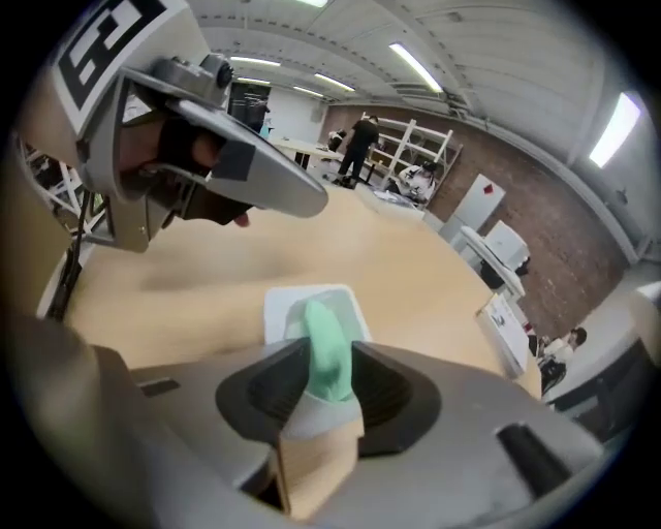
<question>distance from camera to the spot at (197, 278), in cm?</question>
<answer>16.9</answer>
<question>What's the spatial distance between the spot at (397, 292) and the spot at (249, 277), in cm?</question>
<answer>24.1</answer>
<question>the depth at the spot at (357, 239), in cm?</question>
<answer>34.7</answer>
<question>does the spot at (278, 127) sit further than 900 cm away from the lens
Write 1 for yes and 0 for no.</question>
<answer>0</answer>
<question>distance from camera to the spot at (397, 292), in cm?</question>
<answer>26.4</answer>
<question>Is the spot at (223, 349) nearer than 20 cm to the camera or not? Write 1 for yes and 0 for no.</question>
<answer>1</answer>
